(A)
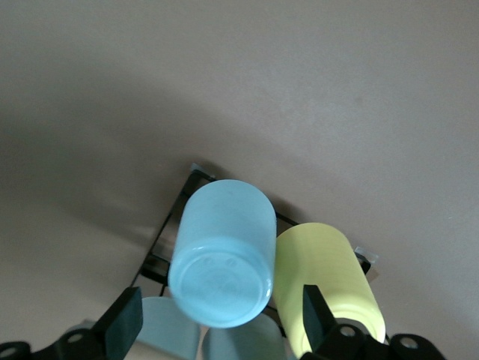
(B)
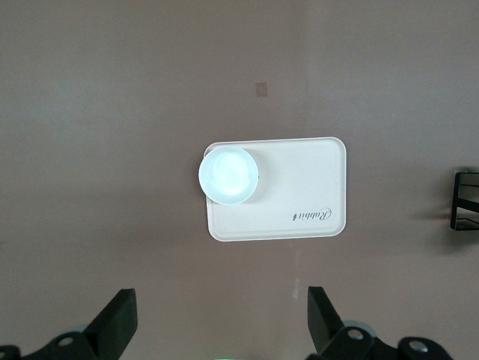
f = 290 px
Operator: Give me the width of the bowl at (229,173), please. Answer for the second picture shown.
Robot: Just about 4.7 in.
